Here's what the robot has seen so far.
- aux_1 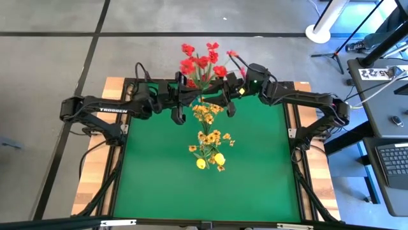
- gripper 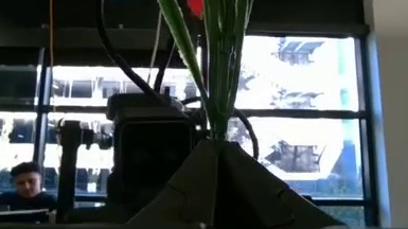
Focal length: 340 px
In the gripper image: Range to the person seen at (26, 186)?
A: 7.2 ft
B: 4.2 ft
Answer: A
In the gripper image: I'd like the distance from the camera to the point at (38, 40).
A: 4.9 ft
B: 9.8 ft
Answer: B
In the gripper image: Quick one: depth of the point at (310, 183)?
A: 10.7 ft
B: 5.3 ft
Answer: A
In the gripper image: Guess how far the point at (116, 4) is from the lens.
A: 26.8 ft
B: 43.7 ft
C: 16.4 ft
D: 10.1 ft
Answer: D
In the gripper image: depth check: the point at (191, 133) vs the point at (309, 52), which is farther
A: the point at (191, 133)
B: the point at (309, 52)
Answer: B
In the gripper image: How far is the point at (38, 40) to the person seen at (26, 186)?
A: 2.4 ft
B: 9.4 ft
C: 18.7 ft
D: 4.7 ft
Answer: D
